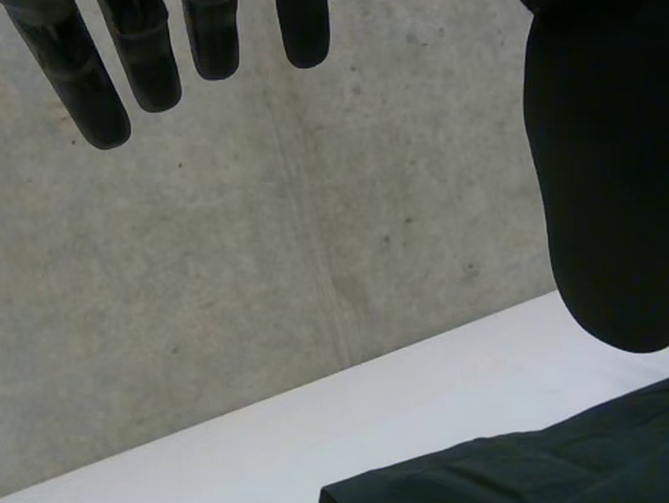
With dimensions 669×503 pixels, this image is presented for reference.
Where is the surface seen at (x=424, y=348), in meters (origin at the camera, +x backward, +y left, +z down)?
(-0.753, -0.121, 0.130)

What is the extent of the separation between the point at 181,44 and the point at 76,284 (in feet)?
1.027

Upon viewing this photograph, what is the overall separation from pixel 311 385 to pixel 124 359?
23.9cm

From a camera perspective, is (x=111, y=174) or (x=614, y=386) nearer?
(x=614, y=386)

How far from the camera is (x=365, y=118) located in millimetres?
740

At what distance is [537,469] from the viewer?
373 mm

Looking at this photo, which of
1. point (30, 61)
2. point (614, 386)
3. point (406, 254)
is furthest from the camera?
point (406, 254)

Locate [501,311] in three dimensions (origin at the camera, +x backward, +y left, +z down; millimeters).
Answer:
(-823, -244, 88)

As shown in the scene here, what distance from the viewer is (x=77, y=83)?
14.2 centimetres

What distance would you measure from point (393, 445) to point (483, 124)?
473 mm

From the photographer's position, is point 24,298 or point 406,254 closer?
point 24,298

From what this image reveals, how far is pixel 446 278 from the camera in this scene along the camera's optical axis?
795 mm

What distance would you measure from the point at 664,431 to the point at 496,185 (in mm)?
455

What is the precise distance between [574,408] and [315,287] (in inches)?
13.72

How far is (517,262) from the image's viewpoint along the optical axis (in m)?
0.827

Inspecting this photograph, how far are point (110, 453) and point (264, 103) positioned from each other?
0.475 m

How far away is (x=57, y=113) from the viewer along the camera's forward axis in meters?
0.630

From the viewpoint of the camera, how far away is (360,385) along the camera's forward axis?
69.1 cm

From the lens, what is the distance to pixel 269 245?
71.6 cm

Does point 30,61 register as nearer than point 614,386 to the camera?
No

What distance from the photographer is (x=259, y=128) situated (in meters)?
0.700

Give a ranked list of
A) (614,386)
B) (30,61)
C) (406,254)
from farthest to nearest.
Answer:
(406,254) → (30,61) → (614,386)

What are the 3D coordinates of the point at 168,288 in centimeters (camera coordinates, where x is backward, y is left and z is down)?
(-68.2, 20.5, 4.6)
